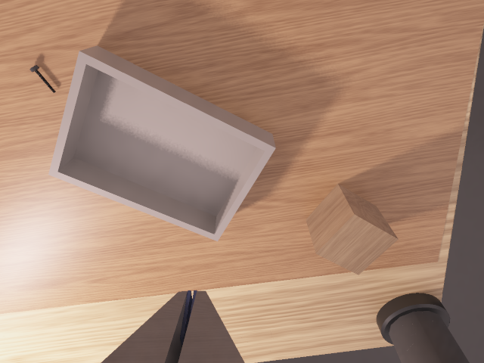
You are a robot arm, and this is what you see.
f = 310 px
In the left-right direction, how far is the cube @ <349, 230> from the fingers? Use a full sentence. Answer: Measured sideways from the fingers, the position of the cube @ <349, 230> is 12.2 cm to the right.
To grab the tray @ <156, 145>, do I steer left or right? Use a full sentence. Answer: Relative to my fingers, the tray @ <156, 145> is on my left.
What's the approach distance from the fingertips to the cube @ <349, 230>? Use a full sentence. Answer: The axial distance from the jaws to the cube @ <349, 230> is 14.3 cm.
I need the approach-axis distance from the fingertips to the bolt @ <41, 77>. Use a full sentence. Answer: The along-axis distance from the fingertips to the bolt @ <41, 77> works out to 19.8 cm.
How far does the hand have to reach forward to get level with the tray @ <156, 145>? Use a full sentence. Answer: The forward distance from the fingertips along the approach axis to the tray @ <156, 145> is 19.8 cm.
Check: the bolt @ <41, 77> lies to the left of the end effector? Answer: yes
